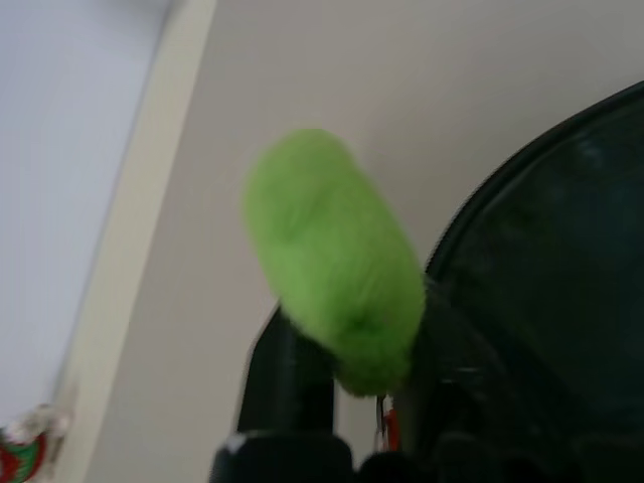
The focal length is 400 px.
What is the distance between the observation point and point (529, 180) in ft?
0.396

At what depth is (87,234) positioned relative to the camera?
52.0 cm

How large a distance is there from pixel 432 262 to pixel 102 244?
0.511 meters

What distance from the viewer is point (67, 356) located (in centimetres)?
50.0

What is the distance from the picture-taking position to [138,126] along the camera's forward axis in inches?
21.29

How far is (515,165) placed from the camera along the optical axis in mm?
123

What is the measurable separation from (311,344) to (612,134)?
108mm

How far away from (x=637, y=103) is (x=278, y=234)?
0.363 feet

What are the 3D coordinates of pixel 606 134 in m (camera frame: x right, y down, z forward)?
(0.081, -0.031, 0.111)

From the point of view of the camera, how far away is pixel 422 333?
0.203 ft

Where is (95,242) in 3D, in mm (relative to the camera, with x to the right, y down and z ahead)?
(-298, -2, 520)

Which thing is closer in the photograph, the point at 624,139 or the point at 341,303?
the point at 341,303

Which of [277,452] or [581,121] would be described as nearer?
[277,452]

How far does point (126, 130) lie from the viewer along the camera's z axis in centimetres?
54.6

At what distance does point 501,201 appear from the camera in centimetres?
12.5

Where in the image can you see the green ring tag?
[332, 251]

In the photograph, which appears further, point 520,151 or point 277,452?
point 520,151
